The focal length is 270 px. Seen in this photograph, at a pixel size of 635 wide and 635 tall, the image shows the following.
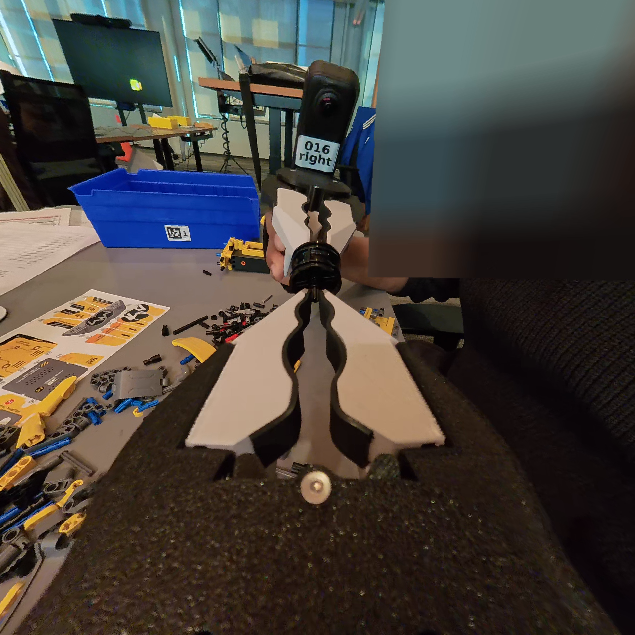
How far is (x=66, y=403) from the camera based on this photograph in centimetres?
23.7

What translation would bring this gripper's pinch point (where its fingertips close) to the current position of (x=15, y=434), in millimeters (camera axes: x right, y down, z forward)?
(-235, 105, 55)

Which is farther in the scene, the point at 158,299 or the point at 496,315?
the point at 158,299

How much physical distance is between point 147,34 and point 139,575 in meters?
6.62

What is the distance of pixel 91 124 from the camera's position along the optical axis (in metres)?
1.66

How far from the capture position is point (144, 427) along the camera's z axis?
67mm

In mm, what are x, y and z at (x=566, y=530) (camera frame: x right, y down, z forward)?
(200, 171, 214)

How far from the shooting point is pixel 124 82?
4.46m

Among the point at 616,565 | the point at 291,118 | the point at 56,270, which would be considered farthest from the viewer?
the point at 291,118

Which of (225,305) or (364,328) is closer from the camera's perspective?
(364,328)

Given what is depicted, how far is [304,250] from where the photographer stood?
153 mm

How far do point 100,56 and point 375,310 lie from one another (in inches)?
263.86

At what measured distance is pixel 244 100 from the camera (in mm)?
1366

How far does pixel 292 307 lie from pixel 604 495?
10.86 inches

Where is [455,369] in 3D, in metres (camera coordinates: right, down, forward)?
(0.175, 0.066, 0.339)

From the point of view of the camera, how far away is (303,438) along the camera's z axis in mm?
231

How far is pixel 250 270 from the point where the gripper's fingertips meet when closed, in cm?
33.6

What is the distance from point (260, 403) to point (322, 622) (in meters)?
0.04

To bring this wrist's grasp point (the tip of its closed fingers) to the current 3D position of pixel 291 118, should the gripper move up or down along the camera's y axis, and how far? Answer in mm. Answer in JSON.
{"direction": "up", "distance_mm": 1702}

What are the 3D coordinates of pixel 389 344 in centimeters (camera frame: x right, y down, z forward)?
(2.6, 1.0, 9.5)

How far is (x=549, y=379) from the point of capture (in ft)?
0.74

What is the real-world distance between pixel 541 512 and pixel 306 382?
231 millimetres

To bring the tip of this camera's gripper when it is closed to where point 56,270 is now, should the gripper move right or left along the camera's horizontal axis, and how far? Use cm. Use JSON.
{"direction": "left", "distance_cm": 40.4}

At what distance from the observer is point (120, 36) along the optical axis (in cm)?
414.7

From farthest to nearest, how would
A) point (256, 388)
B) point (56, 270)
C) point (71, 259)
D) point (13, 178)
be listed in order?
point (13, 178) → point (71, 259) → point (56, 270) → point (256, 388)

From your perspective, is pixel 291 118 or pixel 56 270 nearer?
pixel 56 270

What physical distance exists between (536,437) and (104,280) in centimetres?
56.9
